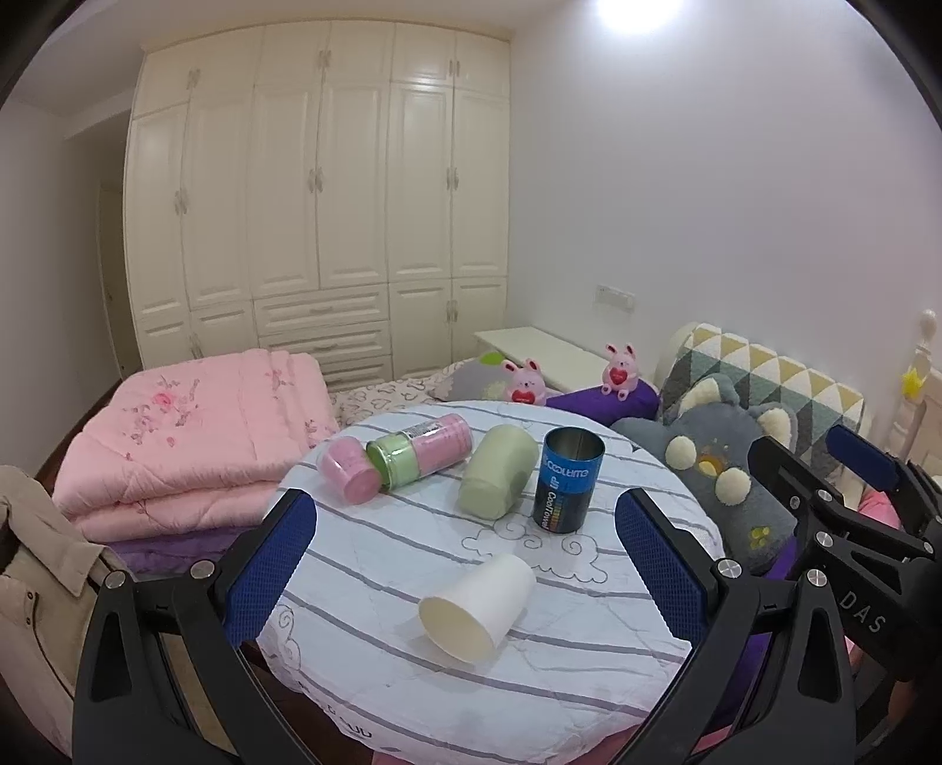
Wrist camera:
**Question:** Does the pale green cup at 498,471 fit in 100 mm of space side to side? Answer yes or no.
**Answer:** yes

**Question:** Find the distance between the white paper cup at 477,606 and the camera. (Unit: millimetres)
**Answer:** Estimated at 223 mm.

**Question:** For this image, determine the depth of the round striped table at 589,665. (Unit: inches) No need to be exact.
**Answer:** I'd estimate 9 in.

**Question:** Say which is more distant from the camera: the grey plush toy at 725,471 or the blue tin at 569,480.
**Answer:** The grey plush toy.

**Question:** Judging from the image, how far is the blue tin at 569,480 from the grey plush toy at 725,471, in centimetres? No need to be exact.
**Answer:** 65 cm or so.

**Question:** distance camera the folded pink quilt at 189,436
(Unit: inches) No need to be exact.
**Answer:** I'd estimate 30 in.

